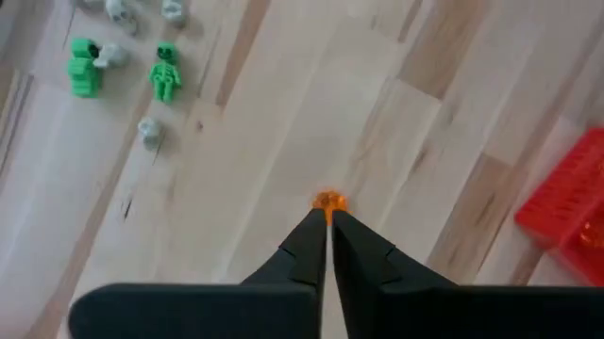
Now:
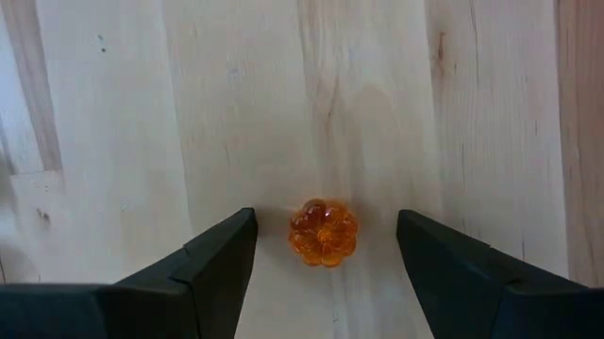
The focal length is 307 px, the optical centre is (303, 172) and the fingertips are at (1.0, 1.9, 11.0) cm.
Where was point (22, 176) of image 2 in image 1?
[201, 101]
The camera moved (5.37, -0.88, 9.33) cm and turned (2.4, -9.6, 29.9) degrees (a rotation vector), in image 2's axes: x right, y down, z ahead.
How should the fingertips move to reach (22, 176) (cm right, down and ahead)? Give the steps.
Match in image 1: (201, 101)
Lens distortion: small
Corrected for the turn = (201, 101) rotated by (-2.4, 9.6, -29.9) degrees = (237, 161)
Shift in x = 237 − 22 = 215 px
Pixels from centre = 237 − 303 = -66 px
Depth = (focal length × move right − pixels from centre × move ahead) ÷ shift = (307 × 5.37 − (-66) × 9.33) ÷ 215 = (1648.59 − (-615.78)) ÷ 215 = 2264.37 ÷ 215 = 10.5 cm
Right of the camera ≈ -9.8 cm
Down from the camera ≈ 0.2 cm
From the fingertips = (right, down, depth) − fingertips = (-9.8, 0.2, 10.5) − (1.0, 1.9, 11.0) = (-10.8, -1.7, -0.5) cm
If I closed now, would that point be between the fingertips? no
